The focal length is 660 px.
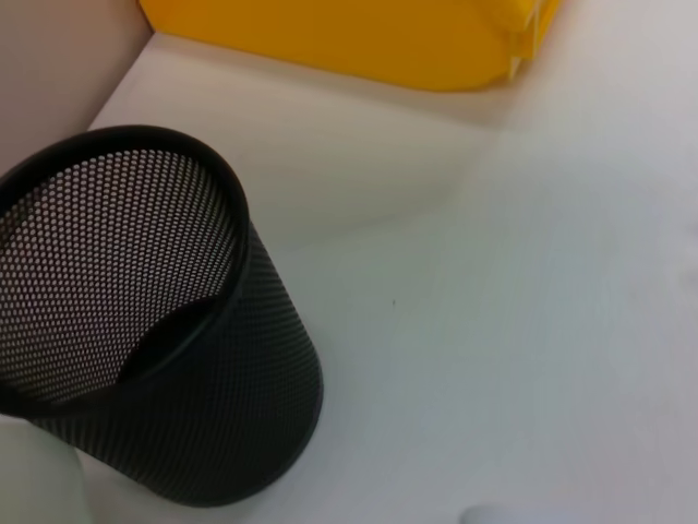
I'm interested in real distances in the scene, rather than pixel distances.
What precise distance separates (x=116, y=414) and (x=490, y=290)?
0.155 meters

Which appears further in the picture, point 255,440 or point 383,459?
point 383,459

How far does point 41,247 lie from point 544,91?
224 mm

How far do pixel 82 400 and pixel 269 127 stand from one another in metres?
0.201

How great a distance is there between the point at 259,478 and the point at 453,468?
0.066m

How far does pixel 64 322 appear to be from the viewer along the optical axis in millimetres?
215

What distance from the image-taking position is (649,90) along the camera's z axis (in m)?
0.297

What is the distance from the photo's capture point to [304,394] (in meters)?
0.228

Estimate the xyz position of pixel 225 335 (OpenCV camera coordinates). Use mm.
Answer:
(-28, 17, 158)

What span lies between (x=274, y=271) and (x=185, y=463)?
0.195ft

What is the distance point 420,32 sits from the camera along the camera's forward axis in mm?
280

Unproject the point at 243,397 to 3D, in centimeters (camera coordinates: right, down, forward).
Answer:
(-2.7, 3.7, 18.3)

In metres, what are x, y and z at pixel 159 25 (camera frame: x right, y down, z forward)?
(-0.099, -0.131, 0.365)

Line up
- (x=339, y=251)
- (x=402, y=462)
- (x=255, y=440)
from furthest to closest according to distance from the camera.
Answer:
1. (x=339, y=251)
2. (x=402, y=462)
3. (x=255, y=440)

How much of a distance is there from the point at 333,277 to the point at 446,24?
112mm

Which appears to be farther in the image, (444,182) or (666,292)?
(444,182)

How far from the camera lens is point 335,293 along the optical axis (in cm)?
27.0

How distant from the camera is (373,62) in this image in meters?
0.312

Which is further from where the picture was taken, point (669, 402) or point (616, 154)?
point (616, 154)

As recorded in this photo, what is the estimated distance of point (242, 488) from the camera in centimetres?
22.3

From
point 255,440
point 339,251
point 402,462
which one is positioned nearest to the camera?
point 255,440

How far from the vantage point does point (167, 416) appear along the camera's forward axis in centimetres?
16.1

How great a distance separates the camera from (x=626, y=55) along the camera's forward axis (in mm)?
309
